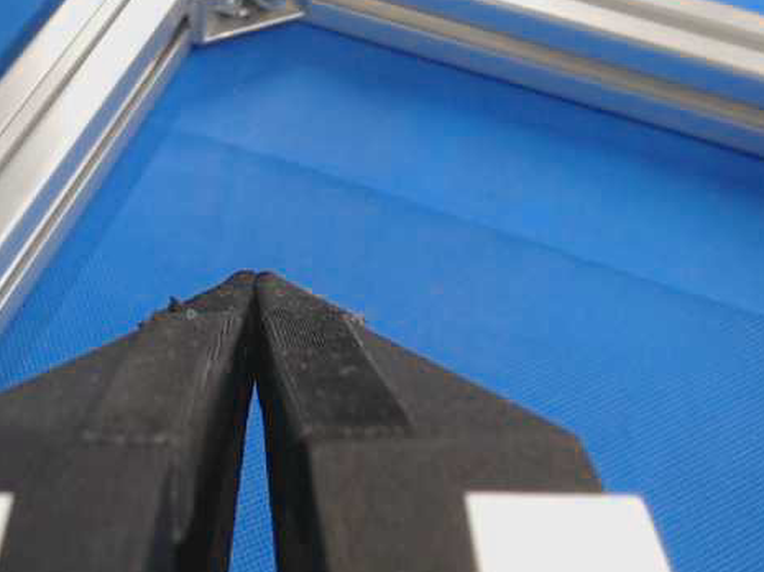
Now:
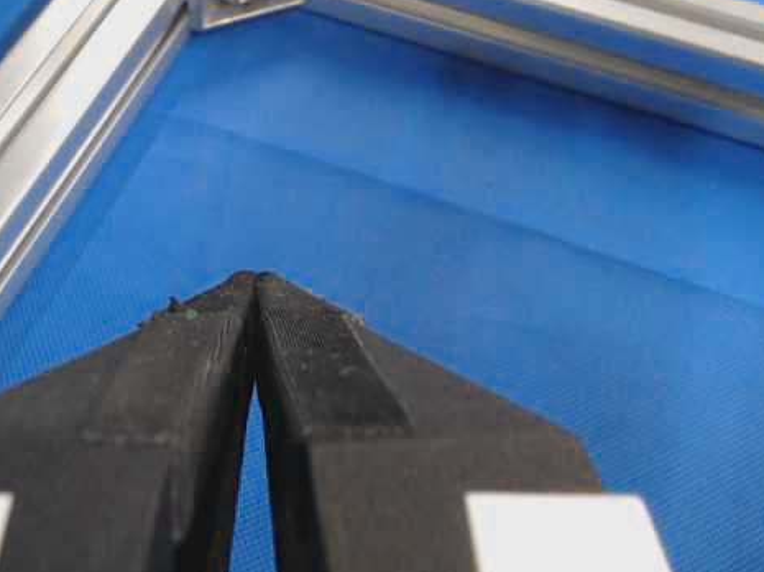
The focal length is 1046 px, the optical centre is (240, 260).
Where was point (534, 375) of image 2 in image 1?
[535, 387]
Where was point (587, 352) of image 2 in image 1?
[588, 364]
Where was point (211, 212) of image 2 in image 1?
[212, 225]
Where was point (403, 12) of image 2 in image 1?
[403, 24]
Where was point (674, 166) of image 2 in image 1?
[675, 177]
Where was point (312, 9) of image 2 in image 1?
[313, 21]
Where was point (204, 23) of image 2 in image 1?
[204, 37]
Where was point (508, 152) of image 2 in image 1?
[509, 163]
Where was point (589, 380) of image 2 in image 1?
[590, 392]
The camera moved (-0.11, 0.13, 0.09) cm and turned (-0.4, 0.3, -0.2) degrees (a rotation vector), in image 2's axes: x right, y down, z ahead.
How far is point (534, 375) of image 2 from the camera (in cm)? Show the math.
In image 1: (535, 387)
Lens distortion: small
Without the rotation = (535, 387) rotated by (0.4, -0.3, 0.2) degrees = (528, 380)
Disparity in x = 528 - 534 = -6 px, too small to triangulate
Estimated depth: about 25.2 cm
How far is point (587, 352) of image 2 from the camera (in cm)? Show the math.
In image 1: (588, 364)
Lens distortion: small
Without the rotation = (588, 364) rotated by (0.4, -0.3, 0.2) degrees = (581, 358)
Disparity in x = 581 - 587 = -6 px, too small to triangulate
Estimated depth: about 25.7 cm
